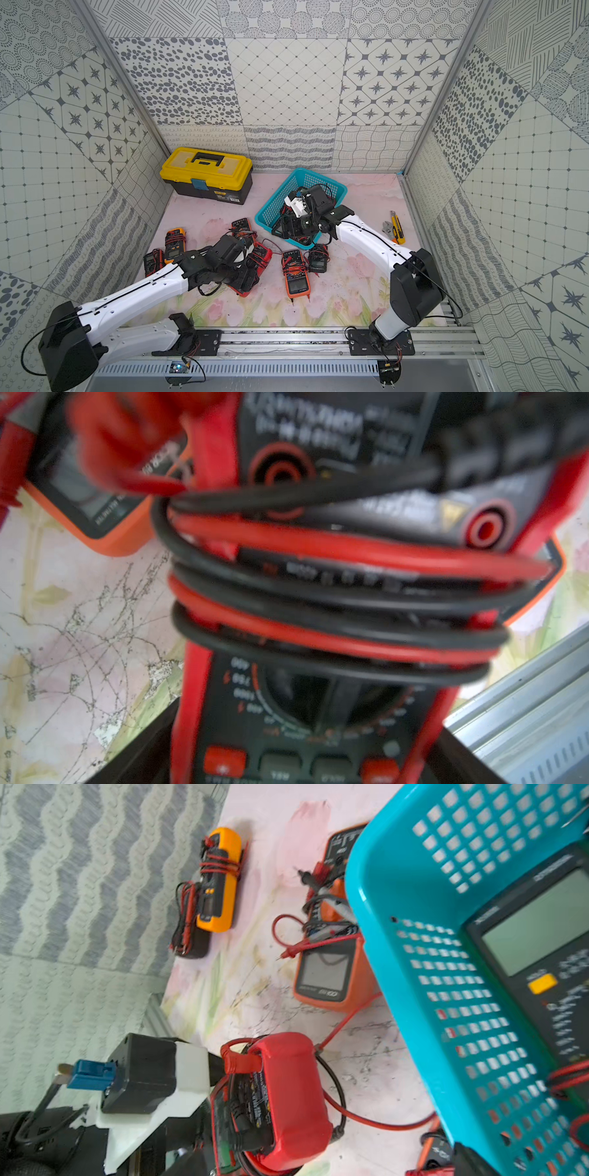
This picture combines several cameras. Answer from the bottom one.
- Is the black multimeter at x=551, y=920 at a distance of less than 100 millimeters from the tips of the gripper fingers?
[A] Yes
[B] No
- [B] No
- With respect to the gripper, is the red multimeter at x=293, y=1099 located on the left or on the right?
[A] right
[B] left
- [B] left
- If the hand keeps moving straight where it points, how far until the fingertips are level with the red multimeter at x=293, y=1099?
[A] 142 millimeters
[B] 73 millimeters
[C] 274 millimeters
[D] 529 millimeters
- [B] 73 millimeters
